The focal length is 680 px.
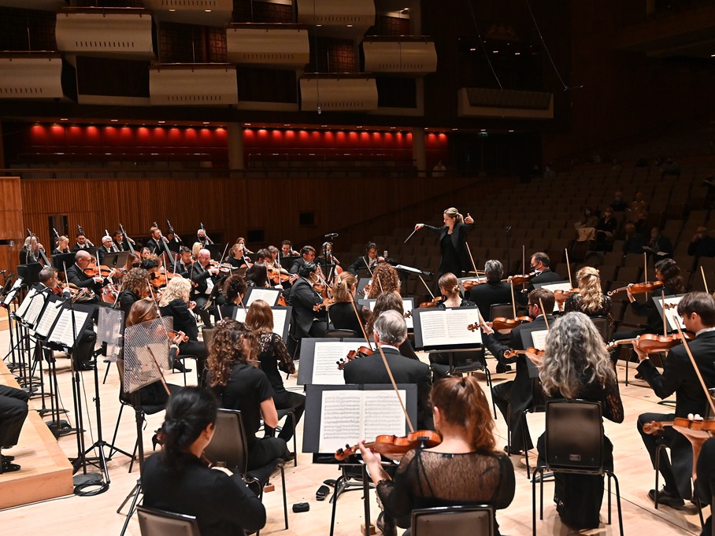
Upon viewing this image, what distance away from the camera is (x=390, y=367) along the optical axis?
4040mm

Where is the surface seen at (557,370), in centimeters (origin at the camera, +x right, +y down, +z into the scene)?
(118, 60, 402)

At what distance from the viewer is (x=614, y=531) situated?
4.06 metres

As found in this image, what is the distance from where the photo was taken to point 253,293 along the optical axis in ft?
24.2

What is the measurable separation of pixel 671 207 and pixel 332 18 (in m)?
10.0

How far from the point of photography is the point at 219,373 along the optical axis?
405cm

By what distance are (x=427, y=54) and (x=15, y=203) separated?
36.6 feet

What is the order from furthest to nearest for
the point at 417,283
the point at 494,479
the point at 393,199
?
the point at 393,199 → the point at 417,283 → the point at 494,479

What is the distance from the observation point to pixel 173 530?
2.55 meters

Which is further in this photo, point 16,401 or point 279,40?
point 279,40

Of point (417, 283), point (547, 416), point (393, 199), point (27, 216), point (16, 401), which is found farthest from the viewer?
point (393, 199)

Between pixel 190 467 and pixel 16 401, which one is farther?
pixel 16 401

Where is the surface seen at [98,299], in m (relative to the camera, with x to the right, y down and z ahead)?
(-3.69, 0.45, 9.83)

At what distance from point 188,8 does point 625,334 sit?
44.6ft

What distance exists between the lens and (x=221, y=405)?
4.09 meters

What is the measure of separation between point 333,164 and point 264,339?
17271mm

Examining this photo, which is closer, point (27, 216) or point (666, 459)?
point (666, 459)

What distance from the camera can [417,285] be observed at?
38.5ft

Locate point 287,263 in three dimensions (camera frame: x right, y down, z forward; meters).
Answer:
(-1.18, -0.08, 11.54)

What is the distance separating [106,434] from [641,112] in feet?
70.2

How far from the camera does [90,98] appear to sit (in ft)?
53.8

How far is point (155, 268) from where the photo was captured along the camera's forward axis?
9.66 m

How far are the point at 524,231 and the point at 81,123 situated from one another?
12.1m
